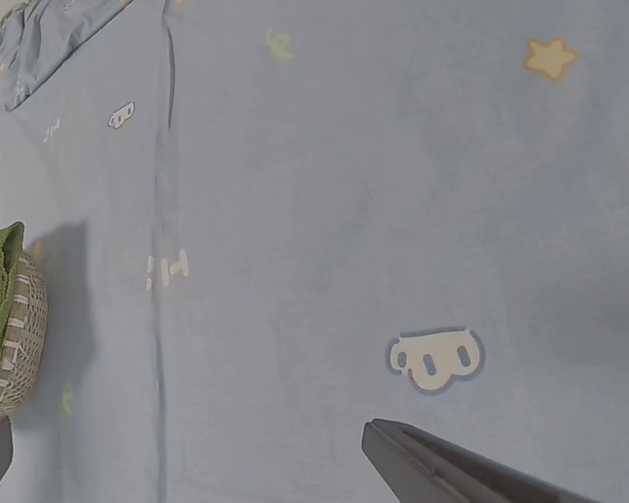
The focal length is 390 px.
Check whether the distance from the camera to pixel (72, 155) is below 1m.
yep
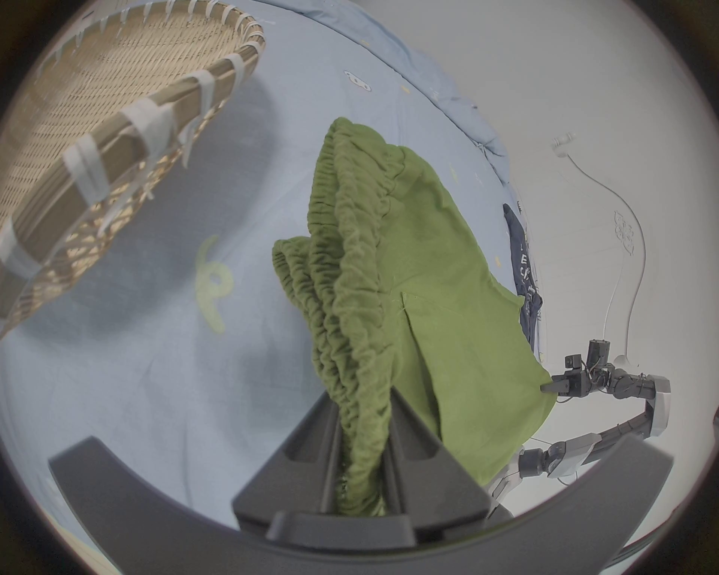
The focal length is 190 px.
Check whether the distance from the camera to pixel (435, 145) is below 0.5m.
yep
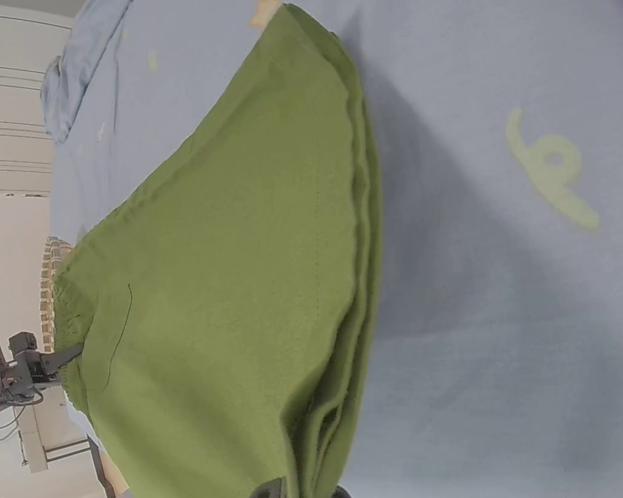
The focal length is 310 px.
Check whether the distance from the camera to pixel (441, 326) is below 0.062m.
nope
